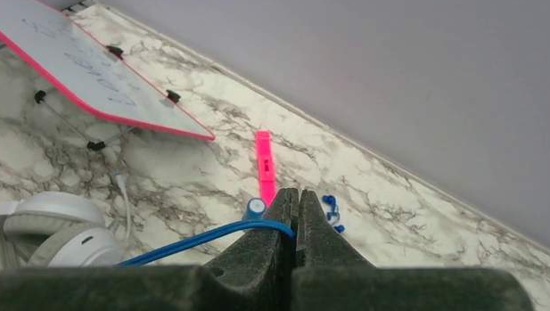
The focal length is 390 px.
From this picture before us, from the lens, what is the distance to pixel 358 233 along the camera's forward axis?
639 millimetres

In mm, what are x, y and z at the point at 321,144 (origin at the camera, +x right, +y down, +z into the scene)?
(91, -21, 741)

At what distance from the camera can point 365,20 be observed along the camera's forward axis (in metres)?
0.586

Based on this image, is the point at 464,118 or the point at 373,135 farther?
the point at 373,135

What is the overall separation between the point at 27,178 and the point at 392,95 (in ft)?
1.910

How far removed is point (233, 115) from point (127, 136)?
0.188m

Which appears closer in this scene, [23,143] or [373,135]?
[23,143]

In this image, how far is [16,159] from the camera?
0.615 metres

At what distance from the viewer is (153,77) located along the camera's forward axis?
2.513 feet

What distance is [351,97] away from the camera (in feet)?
2.307

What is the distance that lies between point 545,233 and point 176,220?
26.04 inches

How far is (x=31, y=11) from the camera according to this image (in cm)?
62.3

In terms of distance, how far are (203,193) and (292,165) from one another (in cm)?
16.5

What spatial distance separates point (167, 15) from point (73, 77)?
0.405 m

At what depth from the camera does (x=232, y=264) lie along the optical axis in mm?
80

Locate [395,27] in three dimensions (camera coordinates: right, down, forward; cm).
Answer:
(18.2, -19.4, 56.6)

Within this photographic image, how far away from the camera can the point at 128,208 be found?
59.5 centimetres

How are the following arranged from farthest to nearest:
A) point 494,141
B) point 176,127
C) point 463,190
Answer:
point 463,190
point 494,141
point 176,127

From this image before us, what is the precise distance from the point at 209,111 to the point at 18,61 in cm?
34.5

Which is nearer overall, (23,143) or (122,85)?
(122,85)

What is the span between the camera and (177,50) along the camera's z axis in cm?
82.6

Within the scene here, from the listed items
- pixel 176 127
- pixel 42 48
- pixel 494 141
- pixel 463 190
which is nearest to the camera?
pixel 42 48

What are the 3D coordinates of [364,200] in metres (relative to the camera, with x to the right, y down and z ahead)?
(0.160, 0.081, 0.680)
